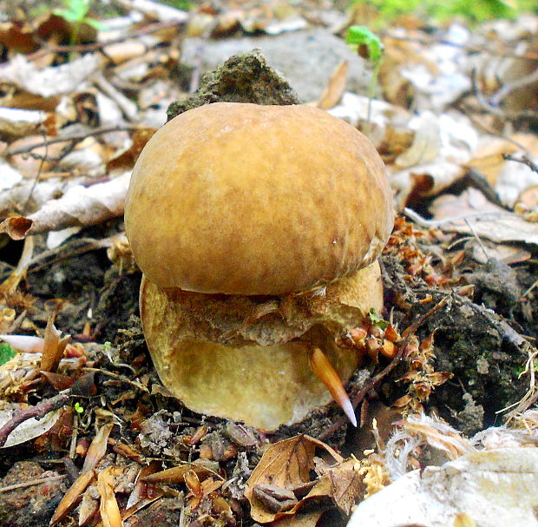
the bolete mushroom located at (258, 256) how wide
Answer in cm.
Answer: 5.8 cm
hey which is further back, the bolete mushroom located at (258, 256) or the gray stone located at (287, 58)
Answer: The gray stone
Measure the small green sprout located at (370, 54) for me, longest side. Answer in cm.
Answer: 3.9 cm
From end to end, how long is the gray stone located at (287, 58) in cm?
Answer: 9.3 cm
